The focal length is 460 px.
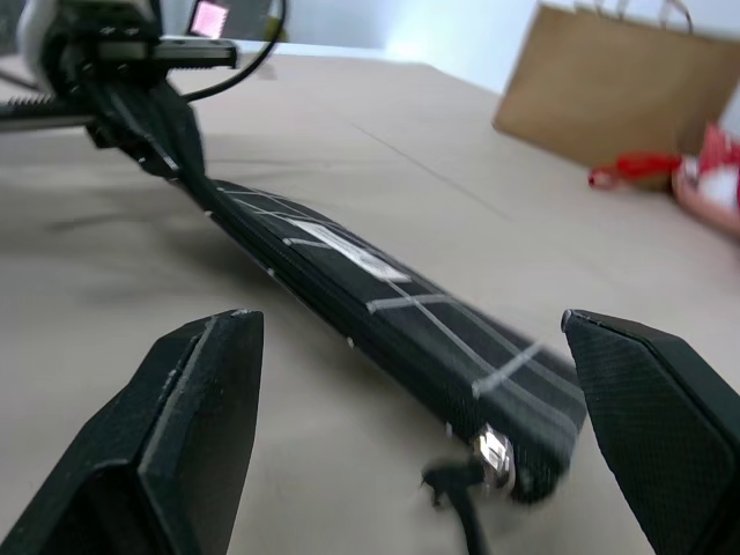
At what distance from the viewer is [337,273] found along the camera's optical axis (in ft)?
0.54

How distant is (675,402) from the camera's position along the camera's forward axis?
6.5cm

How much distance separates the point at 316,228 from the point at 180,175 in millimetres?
60

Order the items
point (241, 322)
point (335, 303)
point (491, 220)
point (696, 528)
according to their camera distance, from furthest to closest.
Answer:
point (491, 220)
point (335, 303)
point (241, 322)
point (696, 528)

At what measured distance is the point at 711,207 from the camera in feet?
1.38

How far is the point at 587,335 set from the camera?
0.304 ft

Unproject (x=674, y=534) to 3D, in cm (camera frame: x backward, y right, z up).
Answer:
(-6.7, 4.6, -3.8)

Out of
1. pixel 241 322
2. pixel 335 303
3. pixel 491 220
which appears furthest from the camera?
pixel 491 220

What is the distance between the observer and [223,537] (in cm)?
7.1

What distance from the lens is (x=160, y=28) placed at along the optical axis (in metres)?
0.21

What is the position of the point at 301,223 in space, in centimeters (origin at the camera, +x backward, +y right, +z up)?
(-20.3, -2.8, 2.3)

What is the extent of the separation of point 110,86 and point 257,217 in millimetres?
96

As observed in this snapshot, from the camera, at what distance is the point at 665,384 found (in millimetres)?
68

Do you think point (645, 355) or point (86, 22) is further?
point (86, 22)

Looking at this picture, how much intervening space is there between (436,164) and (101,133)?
0.30m

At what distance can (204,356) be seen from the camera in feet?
0.23

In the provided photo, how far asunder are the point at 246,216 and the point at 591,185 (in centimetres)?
41.3

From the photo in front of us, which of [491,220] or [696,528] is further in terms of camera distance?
[491,220]

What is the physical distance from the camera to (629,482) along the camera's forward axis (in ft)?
0.25

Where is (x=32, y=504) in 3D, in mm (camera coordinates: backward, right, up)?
(-55, -41, -28)

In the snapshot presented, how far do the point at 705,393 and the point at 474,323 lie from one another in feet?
0.36

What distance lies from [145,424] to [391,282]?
0.408 feet

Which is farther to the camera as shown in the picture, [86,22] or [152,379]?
[86,22]
